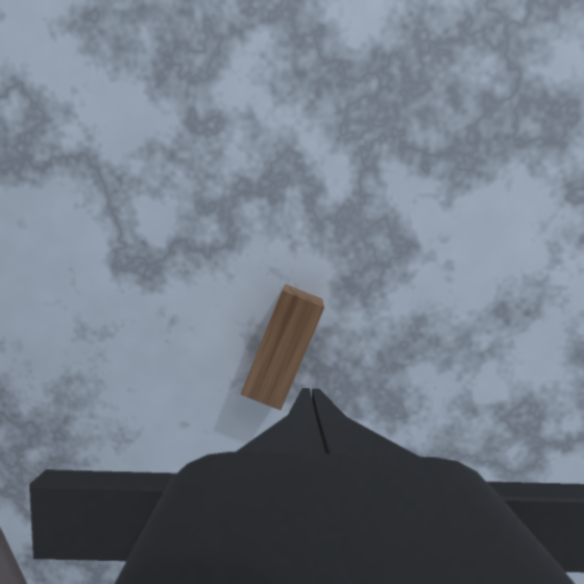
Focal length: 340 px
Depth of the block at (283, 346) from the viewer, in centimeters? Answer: 21.4 cm
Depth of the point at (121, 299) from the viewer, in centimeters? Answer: 24.9 cm
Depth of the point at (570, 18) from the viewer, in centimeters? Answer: 21.0 cm
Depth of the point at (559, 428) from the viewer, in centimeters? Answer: 24.8 cm
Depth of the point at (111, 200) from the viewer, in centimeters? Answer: 23.9 cm
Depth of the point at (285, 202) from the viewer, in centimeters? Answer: 23.4 cm
